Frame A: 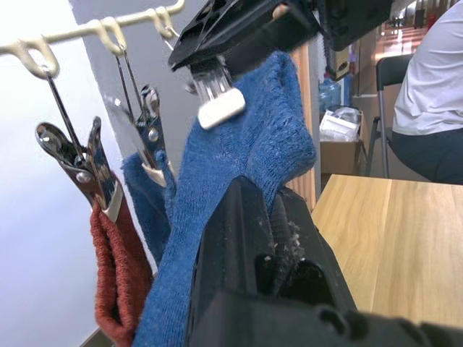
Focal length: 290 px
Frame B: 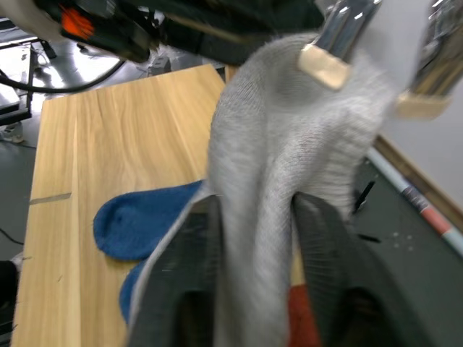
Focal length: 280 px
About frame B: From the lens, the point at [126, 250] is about 10.9 inches away.
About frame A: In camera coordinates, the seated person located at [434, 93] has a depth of 34.9 inches.
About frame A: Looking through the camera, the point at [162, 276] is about 4.1 inches away.
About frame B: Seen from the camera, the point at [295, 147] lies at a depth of 3.9 inches.
